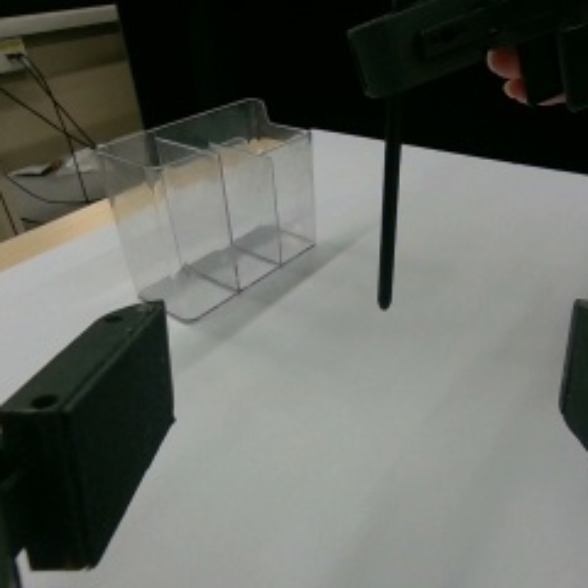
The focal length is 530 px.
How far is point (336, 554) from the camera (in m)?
0.20
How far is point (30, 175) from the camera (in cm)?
167.2
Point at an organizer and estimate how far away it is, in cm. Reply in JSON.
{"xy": [209, 180], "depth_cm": 29.9}
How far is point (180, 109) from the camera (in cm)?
125.0
